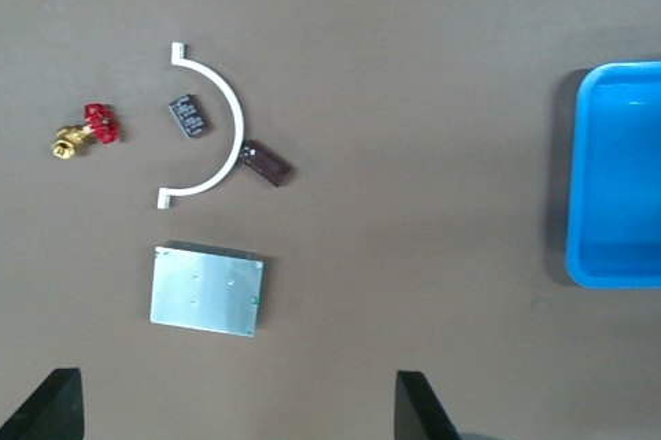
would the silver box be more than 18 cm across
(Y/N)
N
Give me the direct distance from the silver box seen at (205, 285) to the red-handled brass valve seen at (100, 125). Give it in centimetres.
22.6 cm
